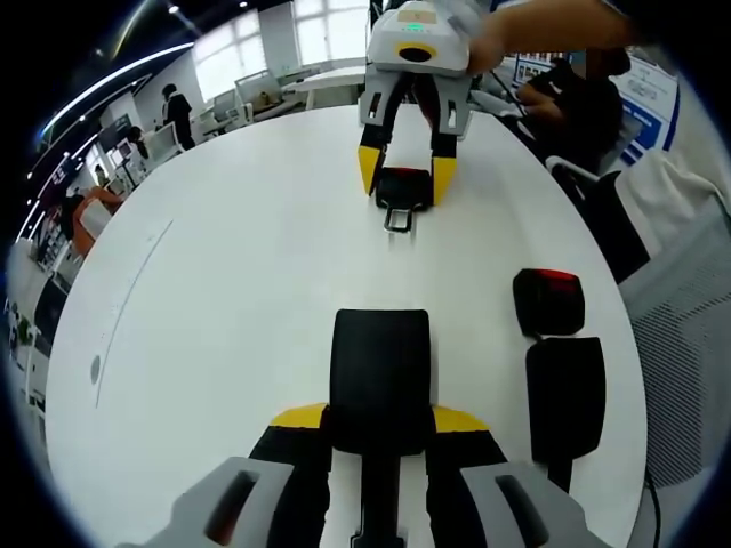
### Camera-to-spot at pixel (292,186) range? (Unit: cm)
Its depth is about 25.2 centimeters.

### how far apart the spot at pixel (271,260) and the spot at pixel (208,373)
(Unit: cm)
That's roughly 10.6 centimeters.

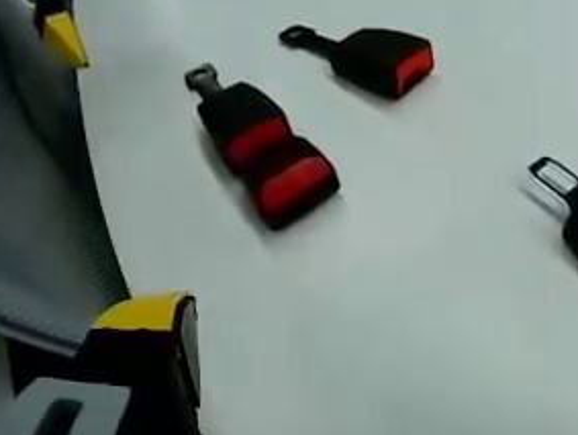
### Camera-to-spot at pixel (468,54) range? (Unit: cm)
Its depth is about 34.8 centimeters.

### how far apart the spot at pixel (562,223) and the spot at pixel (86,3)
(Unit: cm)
That's roughly 79.6 centimeters.

